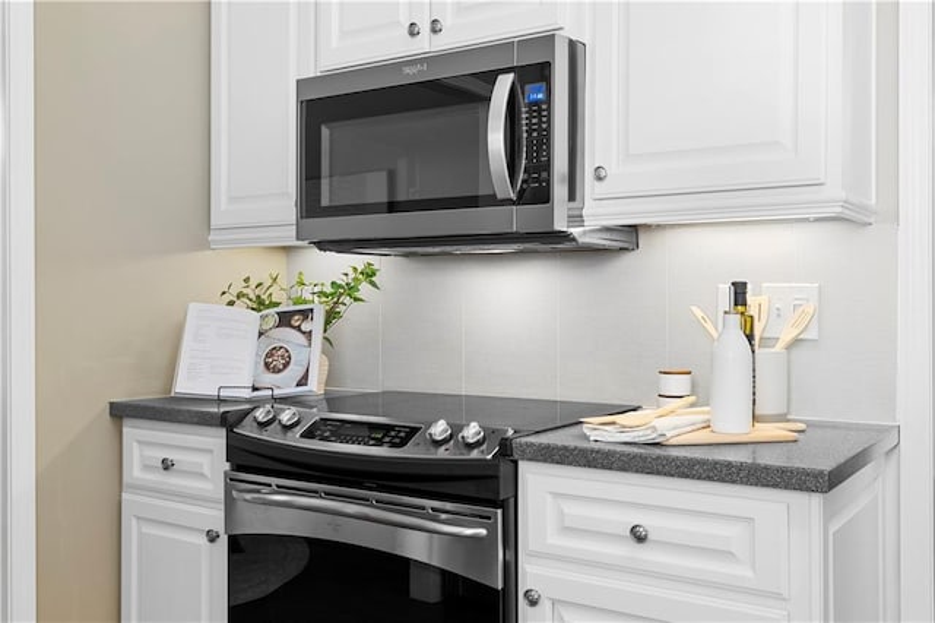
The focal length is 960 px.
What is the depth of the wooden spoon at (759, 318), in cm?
209.8
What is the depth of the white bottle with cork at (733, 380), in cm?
178.9
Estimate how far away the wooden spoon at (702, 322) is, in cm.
215.6
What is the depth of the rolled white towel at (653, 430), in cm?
174.7
